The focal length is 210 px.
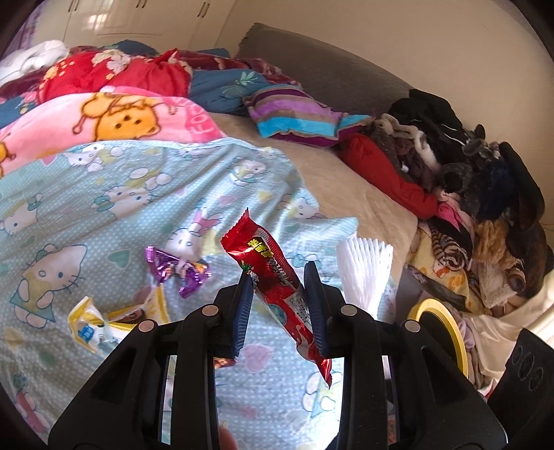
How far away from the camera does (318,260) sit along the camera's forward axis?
34.1 cm

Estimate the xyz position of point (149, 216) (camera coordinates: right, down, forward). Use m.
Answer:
(-0.169, -0.005, 0.249)

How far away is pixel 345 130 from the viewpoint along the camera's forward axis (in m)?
0.806

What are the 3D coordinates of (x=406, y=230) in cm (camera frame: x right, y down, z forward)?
(44.2, 3.4, 63.2)

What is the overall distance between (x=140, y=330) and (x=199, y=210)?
24.7 centimetres

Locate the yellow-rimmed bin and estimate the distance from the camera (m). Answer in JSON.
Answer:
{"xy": [440, 322], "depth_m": 0.338}

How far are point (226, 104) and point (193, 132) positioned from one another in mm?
340

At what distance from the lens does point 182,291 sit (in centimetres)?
19.6

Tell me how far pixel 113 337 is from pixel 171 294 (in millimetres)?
88

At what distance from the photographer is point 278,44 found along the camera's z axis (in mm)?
1431

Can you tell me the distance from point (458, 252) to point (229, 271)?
3.064ft

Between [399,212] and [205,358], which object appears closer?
[205,358]

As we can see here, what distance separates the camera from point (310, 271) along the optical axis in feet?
0.361

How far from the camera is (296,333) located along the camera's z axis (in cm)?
11.2

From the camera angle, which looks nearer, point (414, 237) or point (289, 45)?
point (414, 237)

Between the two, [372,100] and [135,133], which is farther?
[372,100]

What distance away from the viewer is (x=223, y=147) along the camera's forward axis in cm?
45.8

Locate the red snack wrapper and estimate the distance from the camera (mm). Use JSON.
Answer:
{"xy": [277, 277], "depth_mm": 110}

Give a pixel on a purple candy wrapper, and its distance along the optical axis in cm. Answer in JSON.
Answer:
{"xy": [193, 281], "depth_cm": 21.5}

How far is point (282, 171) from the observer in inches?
20.60

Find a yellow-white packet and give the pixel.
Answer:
(93,325)

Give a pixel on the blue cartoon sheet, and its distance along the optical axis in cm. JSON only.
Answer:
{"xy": [121, 194], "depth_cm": 26.4}
